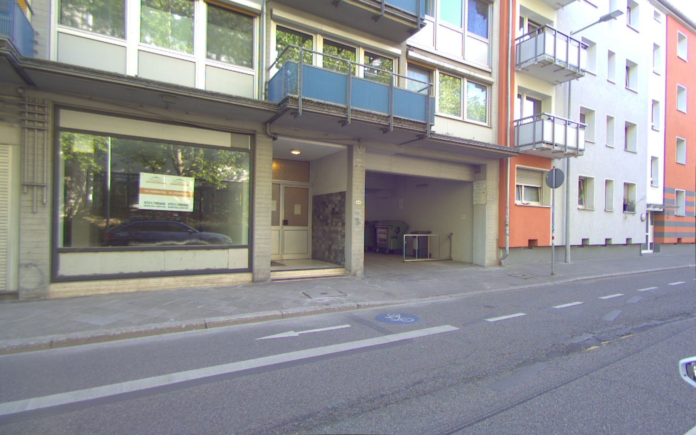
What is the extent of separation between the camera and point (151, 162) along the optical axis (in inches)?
519

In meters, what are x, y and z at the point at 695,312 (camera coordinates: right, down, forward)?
(6.13, 1.58, 6.35)

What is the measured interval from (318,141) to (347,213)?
1.95 meters

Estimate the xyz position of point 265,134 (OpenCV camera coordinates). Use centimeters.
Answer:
(-196, -190, 824)

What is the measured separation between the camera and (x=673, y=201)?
797 inches

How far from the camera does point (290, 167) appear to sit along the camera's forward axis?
36.9 ft

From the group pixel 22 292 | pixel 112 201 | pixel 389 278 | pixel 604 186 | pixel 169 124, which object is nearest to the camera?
pixel 22 292

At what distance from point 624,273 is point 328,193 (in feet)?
31.8

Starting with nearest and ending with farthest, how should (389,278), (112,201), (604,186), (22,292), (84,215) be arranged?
1. (22,292)
2. (389,278)
3. (84,215)
4. (604,186)
5. (112,201)

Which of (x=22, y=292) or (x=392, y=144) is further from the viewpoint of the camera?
(x=392, y=144)

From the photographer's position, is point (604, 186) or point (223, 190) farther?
point (604, 186)

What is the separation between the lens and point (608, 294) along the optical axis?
794 centimetres

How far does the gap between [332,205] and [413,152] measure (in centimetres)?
292

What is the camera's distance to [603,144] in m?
15.7

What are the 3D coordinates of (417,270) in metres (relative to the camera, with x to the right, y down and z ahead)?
(1.92, 1.41, 10.33)

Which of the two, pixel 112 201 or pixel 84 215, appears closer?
pixel 84 215

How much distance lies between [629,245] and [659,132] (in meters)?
6.35

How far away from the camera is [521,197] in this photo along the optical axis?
13493 mm

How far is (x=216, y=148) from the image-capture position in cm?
816

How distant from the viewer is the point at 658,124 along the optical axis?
18672mm

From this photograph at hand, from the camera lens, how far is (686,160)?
2042cm

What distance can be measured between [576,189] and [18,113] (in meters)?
18.3

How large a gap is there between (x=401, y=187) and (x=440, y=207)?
2.58m
